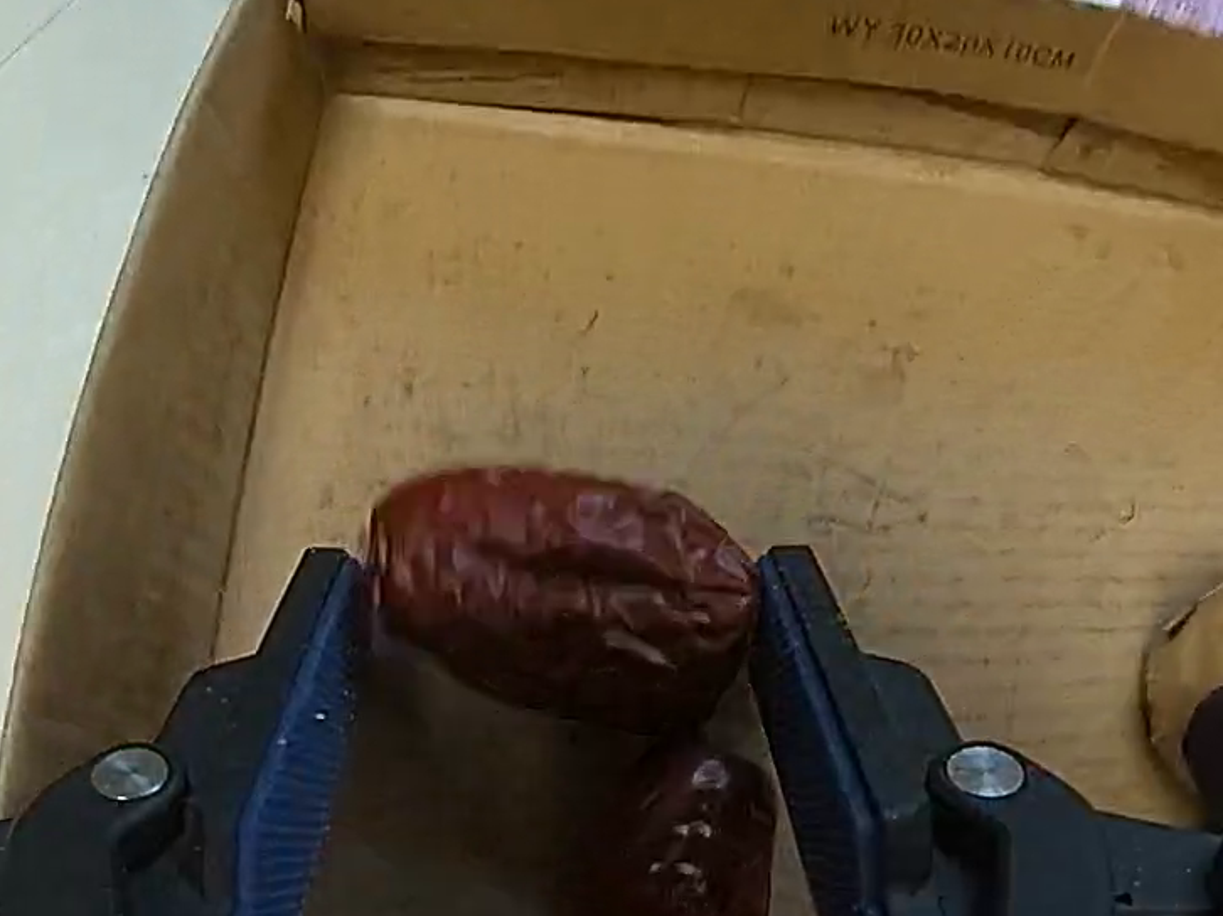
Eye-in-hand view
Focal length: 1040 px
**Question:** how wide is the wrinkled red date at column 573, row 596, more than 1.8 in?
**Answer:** no

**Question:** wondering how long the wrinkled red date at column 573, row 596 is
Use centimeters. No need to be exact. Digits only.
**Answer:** 4

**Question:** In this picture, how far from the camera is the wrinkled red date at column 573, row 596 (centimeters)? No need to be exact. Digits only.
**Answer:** 10

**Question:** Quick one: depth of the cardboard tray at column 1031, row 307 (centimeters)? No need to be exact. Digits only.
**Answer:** 16

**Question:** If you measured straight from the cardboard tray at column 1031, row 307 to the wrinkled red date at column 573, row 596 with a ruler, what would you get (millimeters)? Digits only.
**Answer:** 96

